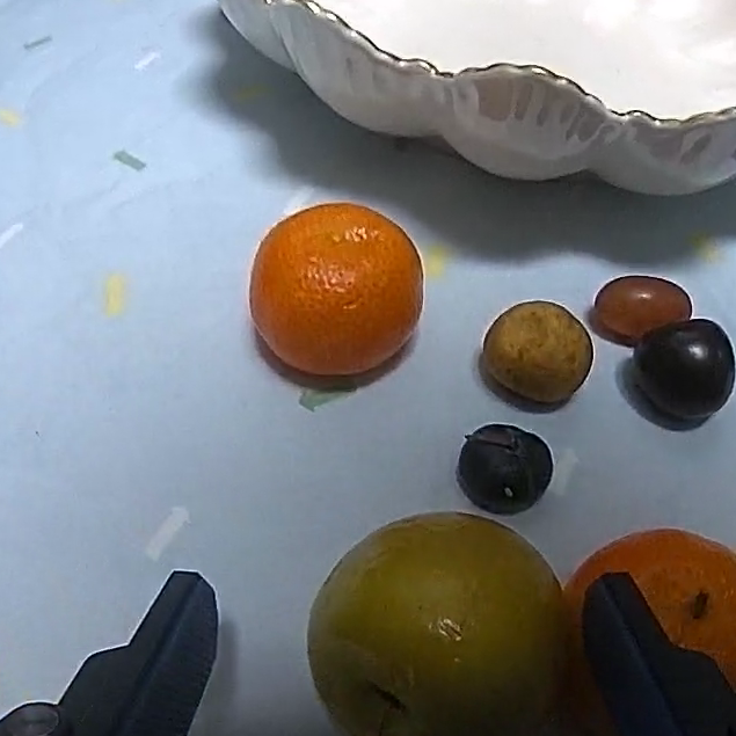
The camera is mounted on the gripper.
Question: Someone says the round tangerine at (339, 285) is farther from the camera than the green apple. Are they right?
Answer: yes

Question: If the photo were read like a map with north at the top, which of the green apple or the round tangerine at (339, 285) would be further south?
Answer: the green apple

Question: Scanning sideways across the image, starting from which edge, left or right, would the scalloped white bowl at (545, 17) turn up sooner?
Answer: right

